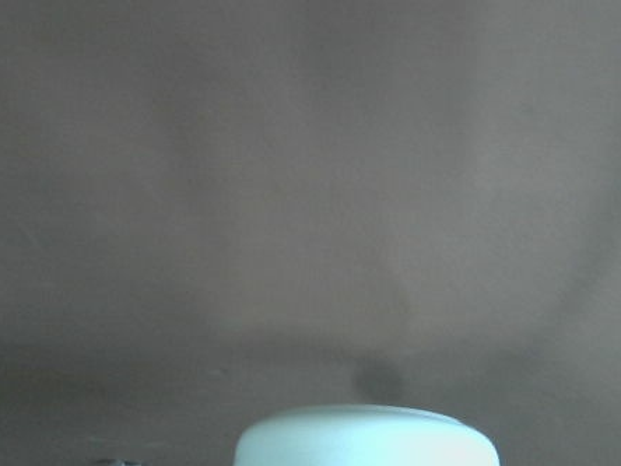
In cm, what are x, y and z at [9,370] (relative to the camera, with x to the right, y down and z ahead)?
(-9.4, 4.3, 20.0)

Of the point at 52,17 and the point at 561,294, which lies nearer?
the point at 52,17

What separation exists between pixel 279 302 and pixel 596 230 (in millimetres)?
73

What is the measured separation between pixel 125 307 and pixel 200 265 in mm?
30

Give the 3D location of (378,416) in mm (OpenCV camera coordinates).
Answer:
(12, 33, 116)

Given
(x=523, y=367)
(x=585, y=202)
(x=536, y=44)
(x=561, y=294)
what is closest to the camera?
(x=536, y=44)

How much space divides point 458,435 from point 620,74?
0.222ft

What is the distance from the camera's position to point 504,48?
0.10 meters

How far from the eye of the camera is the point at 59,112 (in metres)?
0.12

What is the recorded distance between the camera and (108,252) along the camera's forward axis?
0.15 metres

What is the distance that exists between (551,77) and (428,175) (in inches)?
1.10

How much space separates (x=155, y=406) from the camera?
0.693ft

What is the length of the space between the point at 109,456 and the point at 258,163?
0.17 meters

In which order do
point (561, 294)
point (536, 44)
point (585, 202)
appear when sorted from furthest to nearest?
point (561, 294) → point (585, 202) → point (536, 44)

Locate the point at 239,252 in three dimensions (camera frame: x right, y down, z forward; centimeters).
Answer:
(-1.6, 0.4, 14.5)

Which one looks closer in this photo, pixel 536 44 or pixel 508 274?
pixel 536 44

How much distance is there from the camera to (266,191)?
13.0 cm

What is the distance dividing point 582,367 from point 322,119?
10.4 cm

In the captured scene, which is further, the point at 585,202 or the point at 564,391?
the point at 564,391

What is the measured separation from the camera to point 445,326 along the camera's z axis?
0.16 metres

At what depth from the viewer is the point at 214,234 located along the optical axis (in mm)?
141

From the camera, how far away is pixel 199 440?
230 mm

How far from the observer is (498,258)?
0.456 feet
